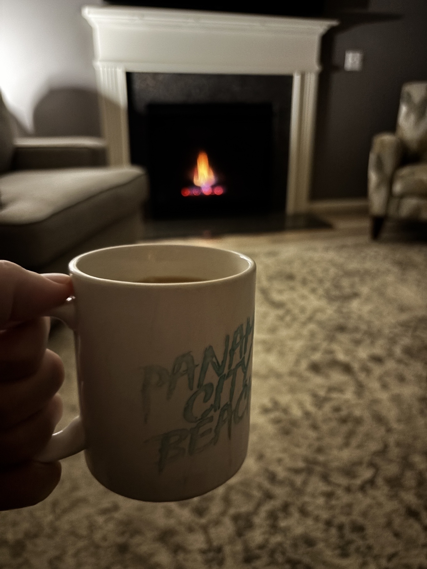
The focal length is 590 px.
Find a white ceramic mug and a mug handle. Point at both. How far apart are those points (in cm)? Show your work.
White ceramic mug: pixel (160, 367), depth ≈ 24.9 cm
Mug handle: pixel (75, 427), depth ≈ 26.1 cm
Difference in the image plane ≈ 4.8 cm
Depth difference = 26.1 − 24.9 = 1.2 cm
Distance = √(difference in the image plane² + depth difference²) = √(4.8² + 1.2²) = 4.9 cm
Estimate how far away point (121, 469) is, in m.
0.256
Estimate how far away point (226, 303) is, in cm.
25.1
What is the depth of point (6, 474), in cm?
26.1
